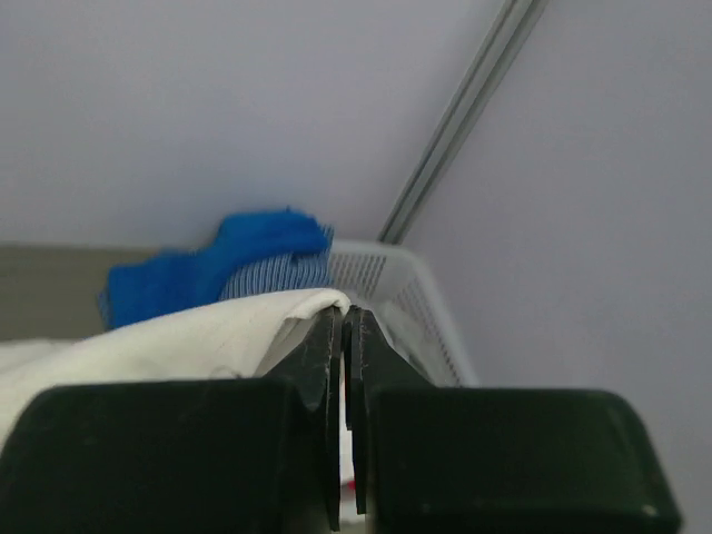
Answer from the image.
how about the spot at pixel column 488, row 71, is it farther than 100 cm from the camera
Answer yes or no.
no
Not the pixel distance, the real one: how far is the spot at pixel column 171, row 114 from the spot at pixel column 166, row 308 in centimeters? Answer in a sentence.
The distance separating the spot at pixel column 171, row 114 and the spot at pixel column 166, row 308 is roughly 22.8 cm.
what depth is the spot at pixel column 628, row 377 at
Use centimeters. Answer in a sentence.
The camera sees the spot at pixel column 628, row 377 at a depth of 37.9 cm.
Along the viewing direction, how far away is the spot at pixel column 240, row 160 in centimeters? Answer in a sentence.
From the viewpoint of this photo, the spot at pixel column 240, row 160 is 56.3 cm away.
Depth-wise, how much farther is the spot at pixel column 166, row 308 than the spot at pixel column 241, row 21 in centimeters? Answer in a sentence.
From the viewpoint, the spot at pixel column 166, row 308 is farther than the spot at pixel column 241, row 21 by approximately 9.0 cm.
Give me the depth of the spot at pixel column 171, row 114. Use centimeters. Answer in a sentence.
The camera sees the spot at pixel column 171, row 114 at a depth of 49.1 cm.
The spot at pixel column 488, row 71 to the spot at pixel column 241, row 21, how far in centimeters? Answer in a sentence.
The actual distance between the spot at pixel column 488, row 71 and the spot at pixel column 241, row 21 is close to 28.4 cm.
